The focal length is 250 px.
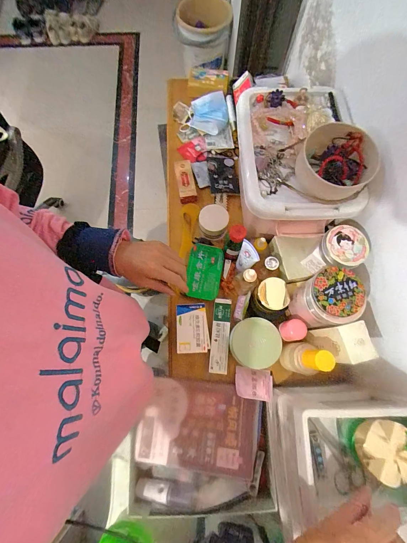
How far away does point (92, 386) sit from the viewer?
25.6 cm

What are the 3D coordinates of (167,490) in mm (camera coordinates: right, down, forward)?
(-64, 383, 445)

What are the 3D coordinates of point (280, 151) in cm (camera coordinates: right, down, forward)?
(12.9, -20.2, 42.7)

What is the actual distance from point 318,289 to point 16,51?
8.057 ft

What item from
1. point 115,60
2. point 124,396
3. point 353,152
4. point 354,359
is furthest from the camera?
point 115,60

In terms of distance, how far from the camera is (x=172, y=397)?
459 millimetres

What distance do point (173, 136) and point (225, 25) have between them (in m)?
1.189

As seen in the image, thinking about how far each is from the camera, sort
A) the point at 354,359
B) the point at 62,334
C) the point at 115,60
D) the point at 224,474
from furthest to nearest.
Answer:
the point at 115,60
the point at 224,474
the point at 354,359
the point at 62,334

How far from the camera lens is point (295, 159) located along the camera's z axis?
1.417 ft

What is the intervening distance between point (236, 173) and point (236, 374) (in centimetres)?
43.9

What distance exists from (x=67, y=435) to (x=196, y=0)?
1938 mm

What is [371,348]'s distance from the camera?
1.156ft

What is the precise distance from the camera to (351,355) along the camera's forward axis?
1.139 feet

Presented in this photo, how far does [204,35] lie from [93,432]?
189.0cm

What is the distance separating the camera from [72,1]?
6.128 ft

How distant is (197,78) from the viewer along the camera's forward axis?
0.646 meters

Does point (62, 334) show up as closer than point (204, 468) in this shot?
Yes

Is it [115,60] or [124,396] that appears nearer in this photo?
[124,396]

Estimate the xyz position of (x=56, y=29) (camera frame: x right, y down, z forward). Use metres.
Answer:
(-0.997, -1.645, 1.730)

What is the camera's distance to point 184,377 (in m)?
0.464

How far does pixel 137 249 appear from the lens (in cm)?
38.8

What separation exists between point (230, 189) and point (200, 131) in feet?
0.576
